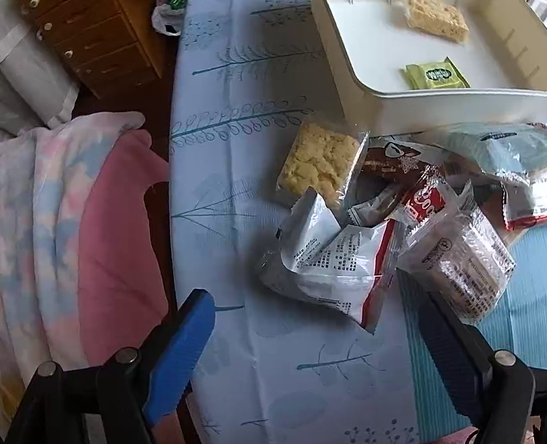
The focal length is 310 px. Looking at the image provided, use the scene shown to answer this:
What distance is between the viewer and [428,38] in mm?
317

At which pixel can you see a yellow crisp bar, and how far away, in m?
[319,165], 0.261 m

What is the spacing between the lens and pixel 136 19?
87.7cm

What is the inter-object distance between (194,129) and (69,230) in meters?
0.29

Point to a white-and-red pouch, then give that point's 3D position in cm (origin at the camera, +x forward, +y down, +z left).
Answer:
(334, 265), at (21.9, 3.2, -4.4)

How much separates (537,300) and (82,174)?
66.7cm

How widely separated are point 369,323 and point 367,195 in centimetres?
11.2

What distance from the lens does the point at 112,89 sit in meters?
1.16

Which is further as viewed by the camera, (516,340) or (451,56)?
(451,56)

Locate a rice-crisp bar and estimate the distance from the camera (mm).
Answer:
(437,15), 291 mm

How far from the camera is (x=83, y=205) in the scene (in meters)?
0.44

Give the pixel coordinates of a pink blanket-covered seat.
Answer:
[40, 224]

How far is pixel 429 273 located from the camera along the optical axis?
21.5cm

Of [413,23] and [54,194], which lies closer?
[413,23]

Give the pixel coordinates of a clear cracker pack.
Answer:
(464, 265)

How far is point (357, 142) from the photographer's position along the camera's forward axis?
0.856ft

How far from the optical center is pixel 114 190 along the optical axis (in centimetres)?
50.6

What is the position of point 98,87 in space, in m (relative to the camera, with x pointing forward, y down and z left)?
(1.123, -0.582, 0.806)

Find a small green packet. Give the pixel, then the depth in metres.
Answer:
[437, 73], 0.284 metres

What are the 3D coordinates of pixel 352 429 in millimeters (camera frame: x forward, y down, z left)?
(226, 190, -65)

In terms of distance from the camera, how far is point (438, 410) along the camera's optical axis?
0.22m

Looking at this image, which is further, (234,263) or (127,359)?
(234,263)

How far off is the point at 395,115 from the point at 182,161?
0.703 feet
